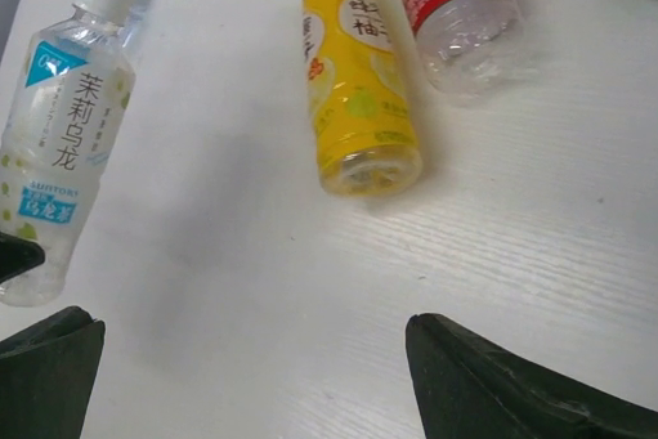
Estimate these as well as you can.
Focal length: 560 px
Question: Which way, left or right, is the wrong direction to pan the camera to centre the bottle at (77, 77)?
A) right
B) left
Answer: A)

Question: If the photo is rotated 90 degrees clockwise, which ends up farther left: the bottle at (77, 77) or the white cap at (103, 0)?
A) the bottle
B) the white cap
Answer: A)

